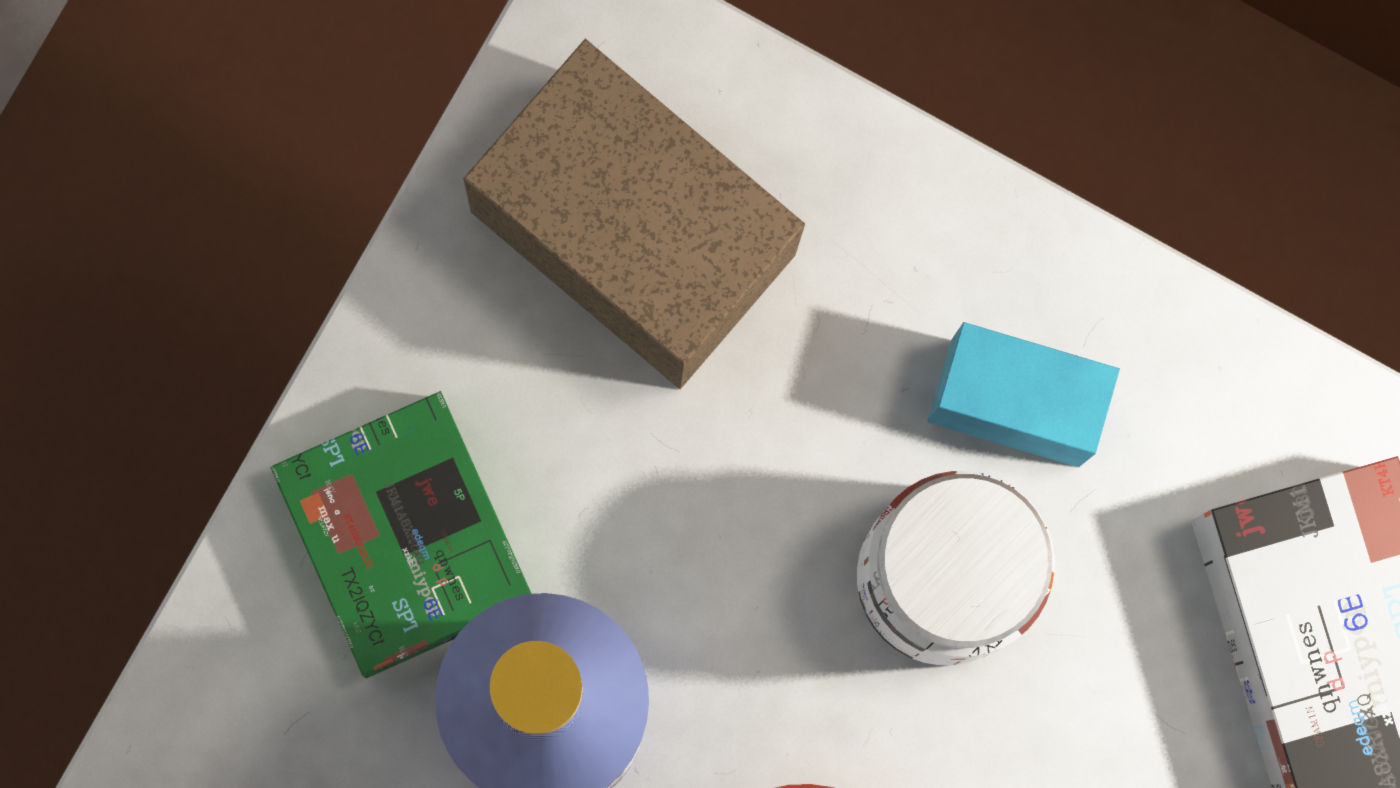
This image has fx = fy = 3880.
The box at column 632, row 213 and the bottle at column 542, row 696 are 0.29 m apart.
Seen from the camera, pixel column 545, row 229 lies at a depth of 1.50 m.
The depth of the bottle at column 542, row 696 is 1.26 m.
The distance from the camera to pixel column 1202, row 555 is 1.57 m.
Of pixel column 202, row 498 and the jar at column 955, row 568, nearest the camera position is the jar at column 955, row 568.
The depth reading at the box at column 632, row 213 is 1.50 m.
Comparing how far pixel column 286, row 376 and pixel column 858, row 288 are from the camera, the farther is pixel column 286, row 376.
